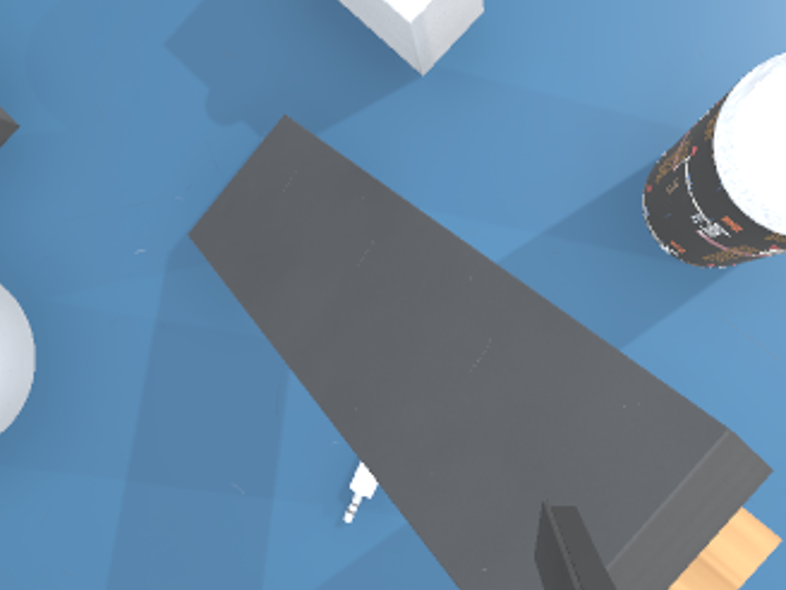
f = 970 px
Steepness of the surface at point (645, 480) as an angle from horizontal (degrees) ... 47°
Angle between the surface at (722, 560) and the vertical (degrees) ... 90°
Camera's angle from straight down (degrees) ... 6°
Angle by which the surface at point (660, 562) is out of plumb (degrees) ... 47°
